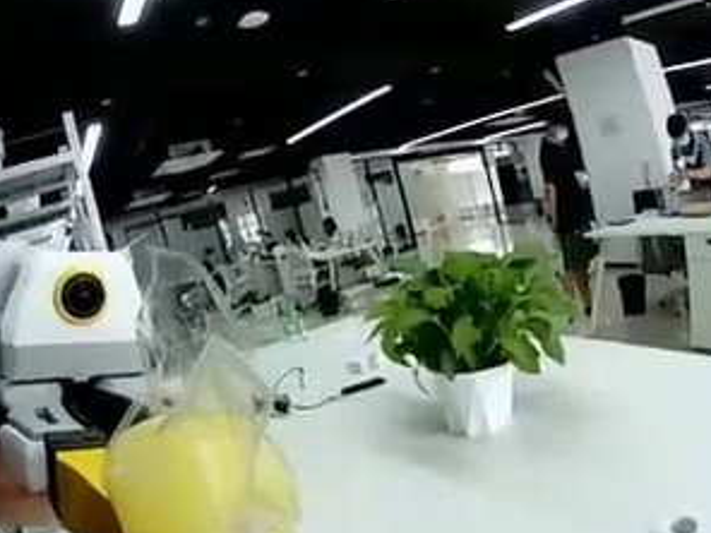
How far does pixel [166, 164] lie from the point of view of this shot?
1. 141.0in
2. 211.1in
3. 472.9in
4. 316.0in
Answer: 2. 211.1in
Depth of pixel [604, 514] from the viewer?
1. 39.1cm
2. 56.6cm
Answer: 2. 56.6cm
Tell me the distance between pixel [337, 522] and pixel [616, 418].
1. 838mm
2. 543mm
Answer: 2. 543mm
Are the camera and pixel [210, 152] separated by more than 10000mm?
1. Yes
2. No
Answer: 2. No
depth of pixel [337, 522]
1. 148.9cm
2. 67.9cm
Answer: 2. 67.9cm
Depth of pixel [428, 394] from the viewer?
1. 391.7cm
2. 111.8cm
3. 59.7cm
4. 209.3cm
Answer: 2. 111.8cm
